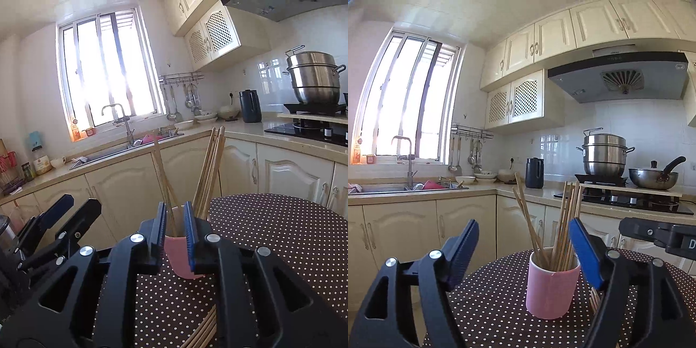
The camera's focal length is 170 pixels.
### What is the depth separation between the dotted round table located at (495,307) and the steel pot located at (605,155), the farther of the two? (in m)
0.604 metres

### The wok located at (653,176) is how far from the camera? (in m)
0.602 metres

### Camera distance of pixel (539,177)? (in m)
1.221 metres

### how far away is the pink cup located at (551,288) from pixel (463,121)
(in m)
1.583 metres

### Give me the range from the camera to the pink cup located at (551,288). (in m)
0.185 metres

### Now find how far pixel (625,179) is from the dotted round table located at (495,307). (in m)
0.939 metres

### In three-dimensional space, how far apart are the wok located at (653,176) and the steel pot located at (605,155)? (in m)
0.295 metres

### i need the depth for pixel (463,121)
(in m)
1.481 metres

